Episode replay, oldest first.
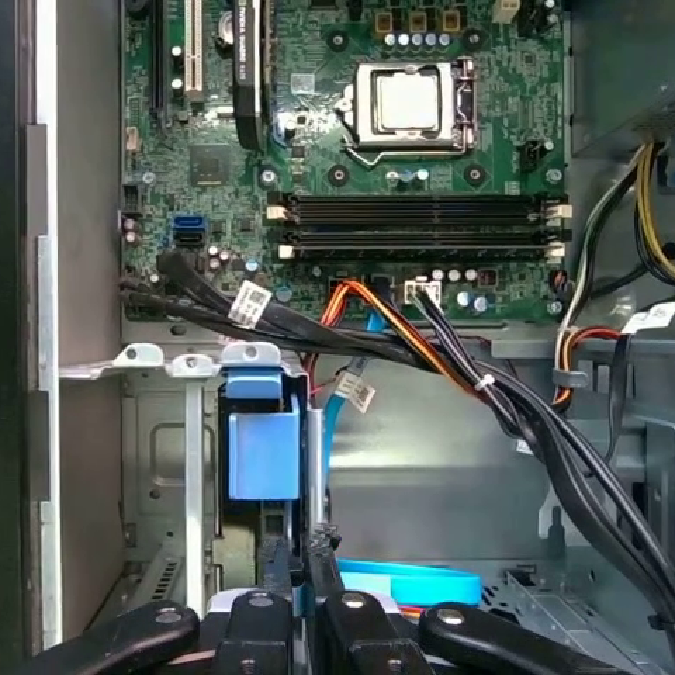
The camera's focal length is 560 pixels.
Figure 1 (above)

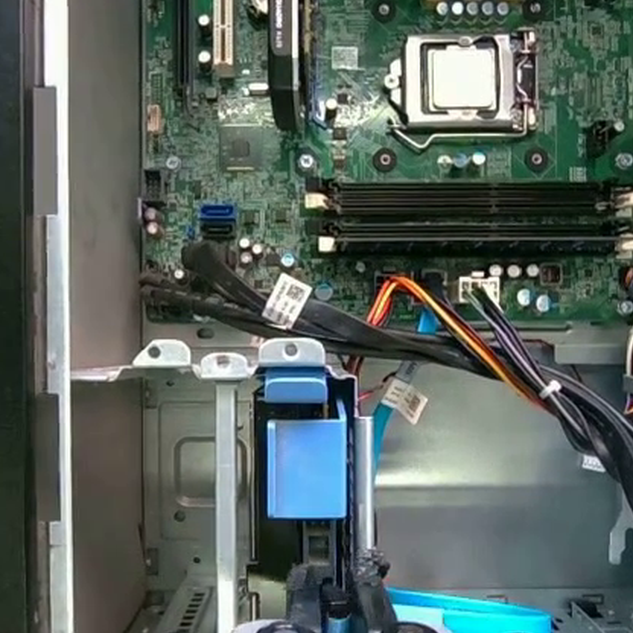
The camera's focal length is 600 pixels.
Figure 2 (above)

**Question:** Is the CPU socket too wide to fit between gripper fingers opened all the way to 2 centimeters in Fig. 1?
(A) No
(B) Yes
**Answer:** B

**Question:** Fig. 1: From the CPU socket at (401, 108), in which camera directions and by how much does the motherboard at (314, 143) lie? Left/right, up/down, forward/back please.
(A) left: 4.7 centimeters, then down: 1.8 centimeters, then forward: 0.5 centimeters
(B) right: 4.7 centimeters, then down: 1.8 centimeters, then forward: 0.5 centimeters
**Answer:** A

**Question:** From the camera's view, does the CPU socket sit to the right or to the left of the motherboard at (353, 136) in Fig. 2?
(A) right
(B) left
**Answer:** A

